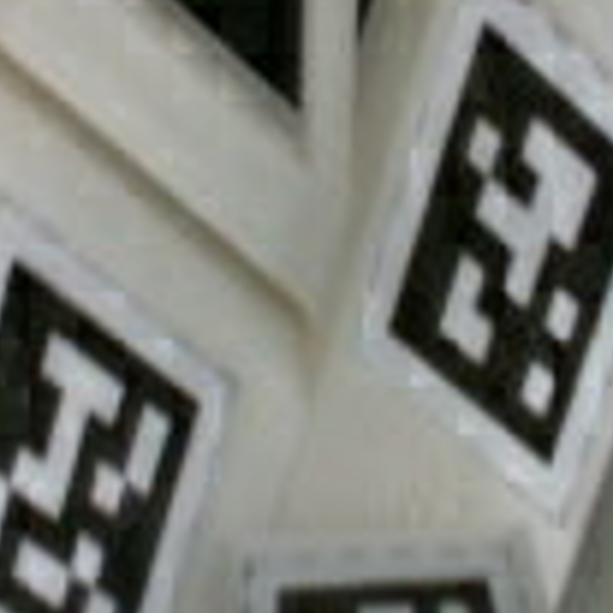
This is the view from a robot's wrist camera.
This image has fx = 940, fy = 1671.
depth reading for the point at (532, 377): 99 mm
the point at (258, 443) to the point at (92, 377) straight line: 17 mm
the point at (407, 425) range from camera: 99 mm
depth at the point at (92, 377): 95 mm
viewer distance to the point at (348, 389): 97 mm
